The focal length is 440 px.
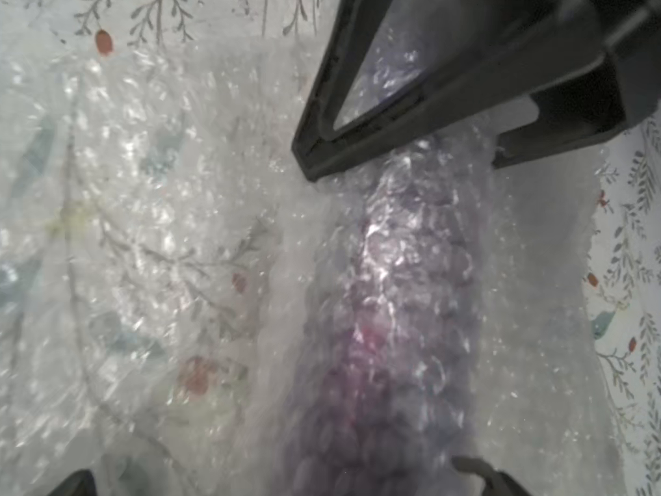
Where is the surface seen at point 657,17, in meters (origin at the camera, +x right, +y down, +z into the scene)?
(0.064, -0.043, 0.092)

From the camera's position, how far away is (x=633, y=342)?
0.275m

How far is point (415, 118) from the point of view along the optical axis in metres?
0.112

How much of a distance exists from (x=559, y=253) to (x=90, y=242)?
0.230 m

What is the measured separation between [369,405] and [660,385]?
0.854 ft

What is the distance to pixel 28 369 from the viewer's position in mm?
119

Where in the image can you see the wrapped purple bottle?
(385, 337)

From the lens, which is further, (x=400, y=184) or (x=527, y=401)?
(x=527, y=401)

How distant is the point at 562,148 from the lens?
14.7 cm

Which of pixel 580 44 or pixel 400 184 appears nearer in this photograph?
pixel 580 44

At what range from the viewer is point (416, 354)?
4.74 inches

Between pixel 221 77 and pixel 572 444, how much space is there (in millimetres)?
239

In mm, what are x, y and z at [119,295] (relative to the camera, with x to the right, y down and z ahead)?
(-67, 14, 133)

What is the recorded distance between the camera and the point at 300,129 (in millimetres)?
134

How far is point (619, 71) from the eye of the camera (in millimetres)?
100

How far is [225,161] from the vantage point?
15.5cm

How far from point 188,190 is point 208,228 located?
1.4 cm

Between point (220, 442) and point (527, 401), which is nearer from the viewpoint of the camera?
point (220, 442)
